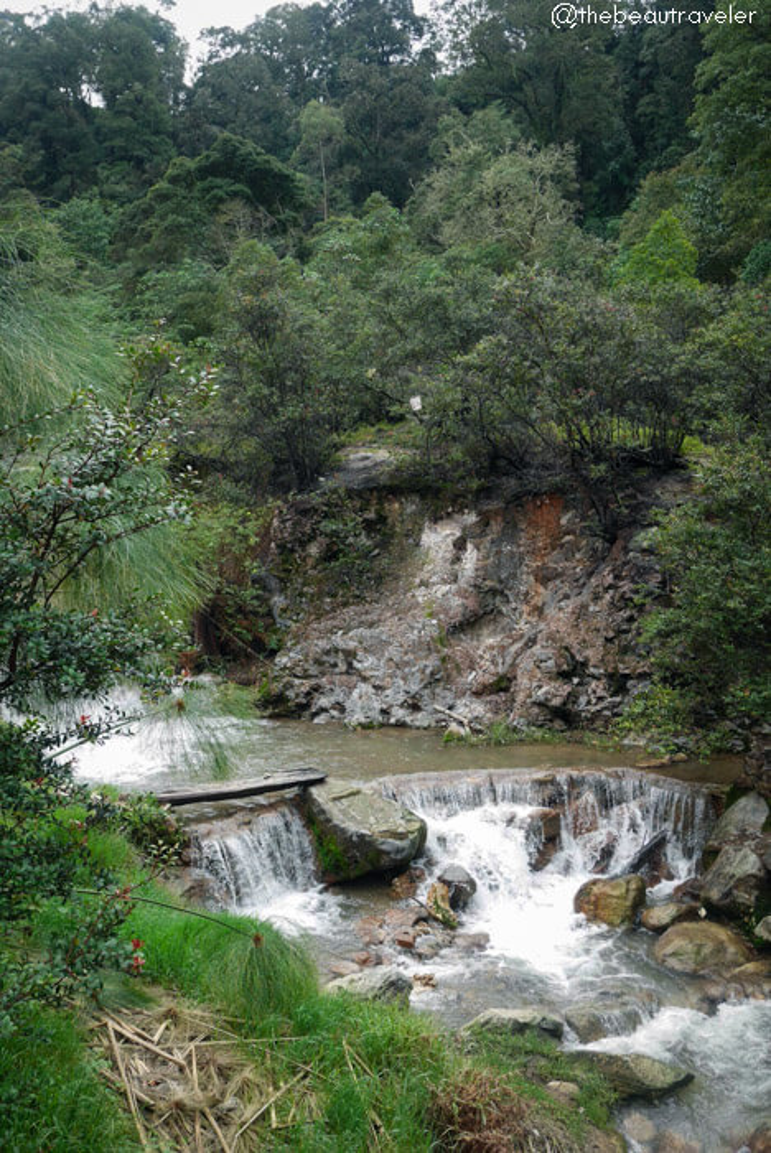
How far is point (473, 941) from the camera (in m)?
7.943
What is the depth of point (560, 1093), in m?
5.320
